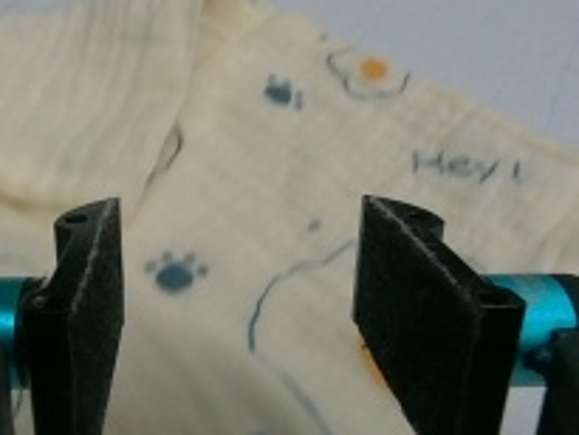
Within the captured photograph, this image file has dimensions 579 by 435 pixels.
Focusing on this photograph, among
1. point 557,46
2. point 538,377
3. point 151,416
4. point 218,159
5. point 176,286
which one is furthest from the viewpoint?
point 557,46

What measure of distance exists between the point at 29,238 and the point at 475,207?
13.4 centimetres

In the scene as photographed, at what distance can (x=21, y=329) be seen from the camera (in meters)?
0.068

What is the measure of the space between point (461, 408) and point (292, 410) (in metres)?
0.078

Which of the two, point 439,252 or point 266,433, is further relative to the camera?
point 266,433

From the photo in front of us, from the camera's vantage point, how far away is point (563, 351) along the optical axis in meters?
0.073

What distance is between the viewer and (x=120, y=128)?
20.1cm

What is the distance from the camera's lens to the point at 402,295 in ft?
0.301

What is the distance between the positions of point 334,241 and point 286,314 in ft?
0.097

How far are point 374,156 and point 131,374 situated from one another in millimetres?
107

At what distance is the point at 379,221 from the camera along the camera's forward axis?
98 mm

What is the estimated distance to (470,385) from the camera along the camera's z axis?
2.99 inches

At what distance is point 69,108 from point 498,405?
0.568 feet

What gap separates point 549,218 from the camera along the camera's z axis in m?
0.200

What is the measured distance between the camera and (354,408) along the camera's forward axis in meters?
0.152

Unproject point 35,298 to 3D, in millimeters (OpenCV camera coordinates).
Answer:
(-30, 10, 70)

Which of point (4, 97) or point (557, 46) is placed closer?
point (4, 97)

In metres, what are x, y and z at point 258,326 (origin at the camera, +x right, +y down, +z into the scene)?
(-0.009, 0.028, 0.162)

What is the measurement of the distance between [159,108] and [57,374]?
15.6 cm

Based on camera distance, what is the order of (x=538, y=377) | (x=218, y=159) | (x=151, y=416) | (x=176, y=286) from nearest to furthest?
(x=538, y=377), (x=151, y=416), (x=176, y=286), (x=218, y=159)

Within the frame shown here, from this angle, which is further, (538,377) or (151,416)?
(151,416)

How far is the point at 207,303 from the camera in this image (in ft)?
0.537

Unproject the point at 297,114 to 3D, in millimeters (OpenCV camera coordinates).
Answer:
(2, -36, 217)
